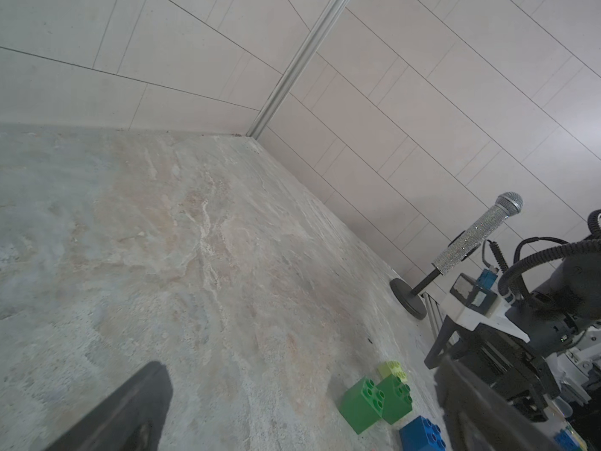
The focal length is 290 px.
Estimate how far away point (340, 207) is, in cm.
89.3
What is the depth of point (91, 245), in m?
0.283
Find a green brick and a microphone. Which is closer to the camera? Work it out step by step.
Green brick: pixel (361, 405), depth ≈ 31.7 cm
Microphone: pixel (506, 208), depth ≈ 60.4 cm
Compare the depths: 31.7 < 60.4
Closer to the camera: green brick
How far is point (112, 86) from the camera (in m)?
0.415
